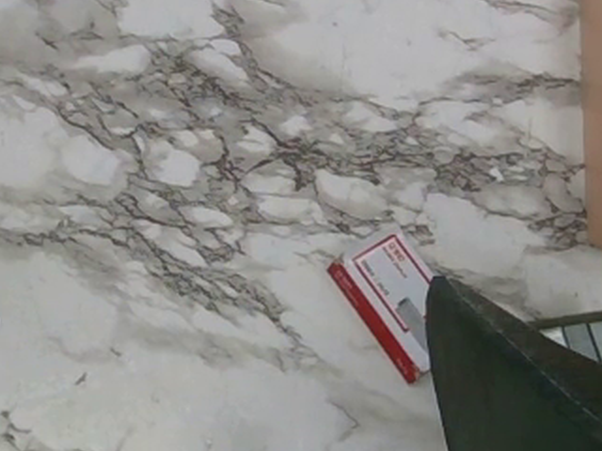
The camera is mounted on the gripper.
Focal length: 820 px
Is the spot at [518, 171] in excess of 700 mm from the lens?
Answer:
no
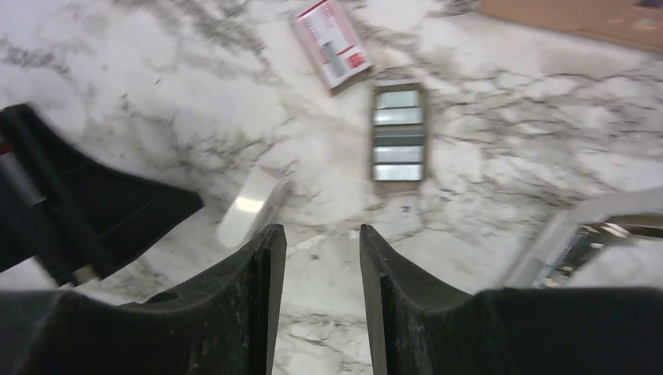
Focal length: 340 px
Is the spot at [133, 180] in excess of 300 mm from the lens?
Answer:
no
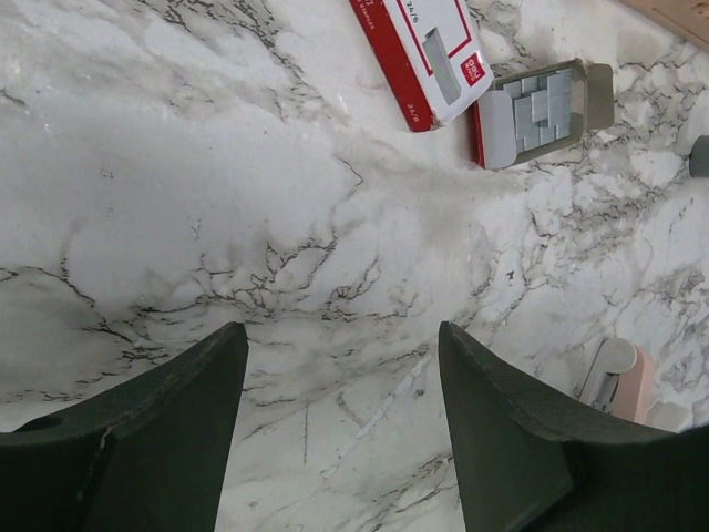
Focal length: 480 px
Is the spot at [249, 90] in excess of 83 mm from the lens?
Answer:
yes
